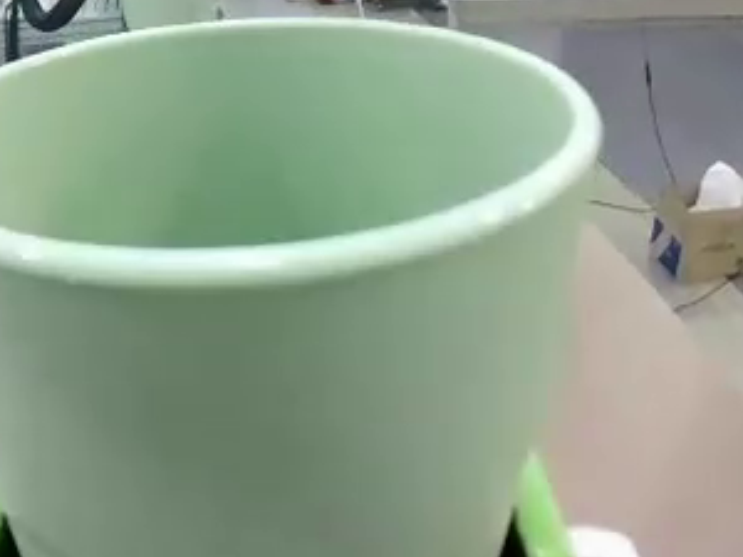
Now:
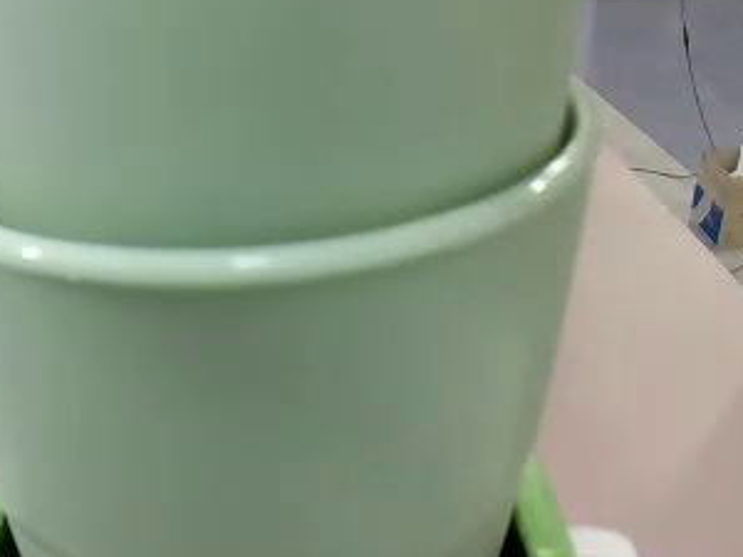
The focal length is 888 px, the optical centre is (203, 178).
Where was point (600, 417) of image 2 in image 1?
[536, 440]
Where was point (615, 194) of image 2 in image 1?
hidden
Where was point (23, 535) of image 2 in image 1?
on the gripper
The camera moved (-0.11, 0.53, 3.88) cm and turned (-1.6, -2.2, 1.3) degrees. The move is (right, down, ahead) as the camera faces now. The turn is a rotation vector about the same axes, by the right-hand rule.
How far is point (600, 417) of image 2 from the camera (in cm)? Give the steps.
Match in image 1: (536, 440)
Lens distortion: too large to triangulate
Estimated depth ~ 49.3 cm
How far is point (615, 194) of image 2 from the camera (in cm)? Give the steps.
Match in image 1: hidden, so can't triangulate
Estimated depth ~ 73.3 cm
